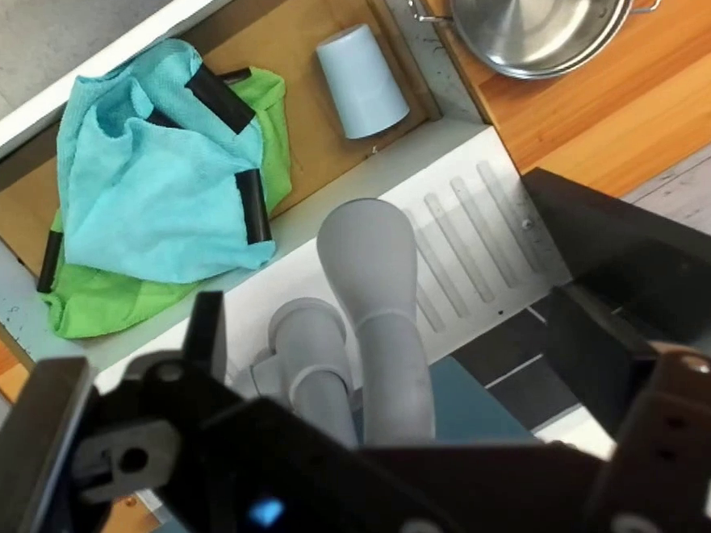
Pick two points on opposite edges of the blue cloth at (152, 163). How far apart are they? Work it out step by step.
Physical size: about 14.0 cm
Edges: (58, 174), (262, 151)
Size in the image = sqrt((262 - 58)^2 + (174 - 151)^2) = 205 px
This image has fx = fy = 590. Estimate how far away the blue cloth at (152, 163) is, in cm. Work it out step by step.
Distance = focal length * physical size / size in the image = 590 * 14.0 / 205 = 40.3 cm
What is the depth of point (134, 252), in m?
0.409
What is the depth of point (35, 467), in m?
0.087
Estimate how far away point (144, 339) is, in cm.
39.3
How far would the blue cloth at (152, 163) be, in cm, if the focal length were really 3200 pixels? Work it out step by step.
Distance = focal length * physical size / size in the image = 3200 * 14.0 / 205 = 218.5 cm
